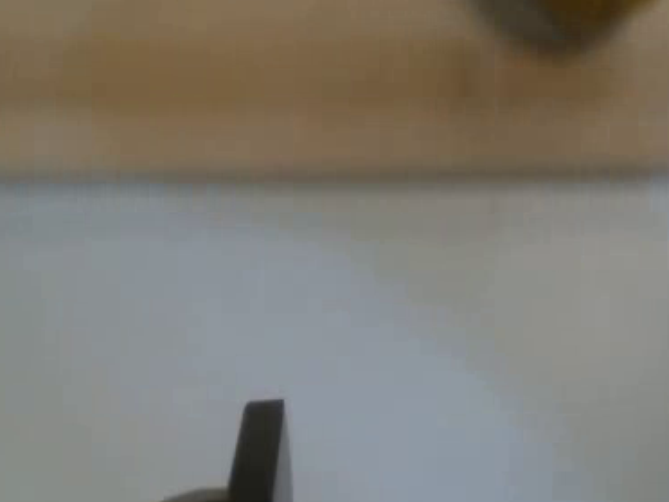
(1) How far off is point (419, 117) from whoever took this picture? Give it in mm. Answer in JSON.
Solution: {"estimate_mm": 374}
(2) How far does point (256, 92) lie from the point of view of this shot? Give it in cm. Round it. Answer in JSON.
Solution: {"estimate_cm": 37}
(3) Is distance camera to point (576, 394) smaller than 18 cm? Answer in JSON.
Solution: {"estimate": false}
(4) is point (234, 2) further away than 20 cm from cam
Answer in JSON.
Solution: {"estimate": true}
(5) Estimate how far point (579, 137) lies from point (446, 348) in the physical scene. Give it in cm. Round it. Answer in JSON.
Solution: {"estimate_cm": 9}
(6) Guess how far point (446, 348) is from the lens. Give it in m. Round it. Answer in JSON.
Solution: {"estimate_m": 0.36}
